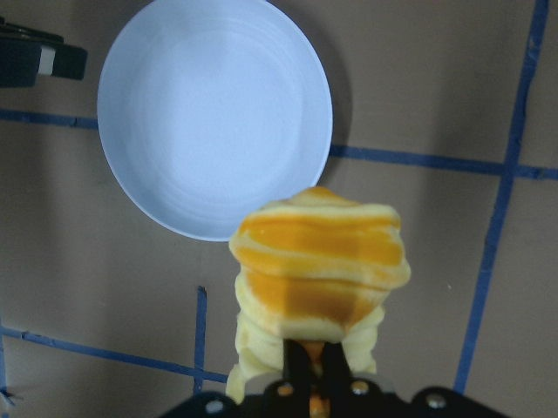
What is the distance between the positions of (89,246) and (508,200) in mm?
390

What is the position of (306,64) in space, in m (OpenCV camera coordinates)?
(0.017, -0.111, 0.313)

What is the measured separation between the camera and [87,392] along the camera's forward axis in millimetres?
448

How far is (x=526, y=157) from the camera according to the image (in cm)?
31.3

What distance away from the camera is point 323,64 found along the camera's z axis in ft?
1.074

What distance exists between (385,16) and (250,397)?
294 mm

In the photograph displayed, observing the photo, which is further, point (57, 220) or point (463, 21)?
point (57, 220)

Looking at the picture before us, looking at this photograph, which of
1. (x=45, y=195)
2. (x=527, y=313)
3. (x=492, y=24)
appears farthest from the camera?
(x=45, y=195)

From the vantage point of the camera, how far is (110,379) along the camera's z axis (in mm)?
437

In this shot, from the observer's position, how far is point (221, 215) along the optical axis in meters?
0.357

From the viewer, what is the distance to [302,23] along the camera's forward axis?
0.323m

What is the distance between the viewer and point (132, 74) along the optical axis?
340 mm

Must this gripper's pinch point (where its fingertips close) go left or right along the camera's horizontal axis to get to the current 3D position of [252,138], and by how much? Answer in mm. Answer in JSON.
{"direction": "left", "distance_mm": 38}

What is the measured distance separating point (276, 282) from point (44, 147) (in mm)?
362

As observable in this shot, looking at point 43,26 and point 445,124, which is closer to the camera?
point 445,124

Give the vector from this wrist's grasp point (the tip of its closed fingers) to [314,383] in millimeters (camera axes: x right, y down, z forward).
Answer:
(-1, -1, -25)

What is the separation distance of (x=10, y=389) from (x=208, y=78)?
434mm

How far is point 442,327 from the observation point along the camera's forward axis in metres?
0.354

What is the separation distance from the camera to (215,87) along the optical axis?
34.1 cm

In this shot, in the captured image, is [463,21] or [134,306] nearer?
[463,21]

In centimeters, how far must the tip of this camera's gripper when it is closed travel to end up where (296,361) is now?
3.0

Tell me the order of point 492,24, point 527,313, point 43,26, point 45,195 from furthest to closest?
1. point 45,195
2. point 43,26
3. point 527,313
4. point 492,24

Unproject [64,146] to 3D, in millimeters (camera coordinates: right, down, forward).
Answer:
(-212, -58, 389)

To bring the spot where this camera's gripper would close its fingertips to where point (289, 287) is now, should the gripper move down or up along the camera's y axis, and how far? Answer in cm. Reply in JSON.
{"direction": "up", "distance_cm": 3.4}

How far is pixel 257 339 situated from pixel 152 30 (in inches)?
11.08

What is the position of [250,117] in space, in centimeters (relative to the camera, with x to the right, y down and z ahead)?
(-2.9, -7.6, 34.2)

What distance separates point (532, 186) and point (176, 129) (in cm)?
29.7
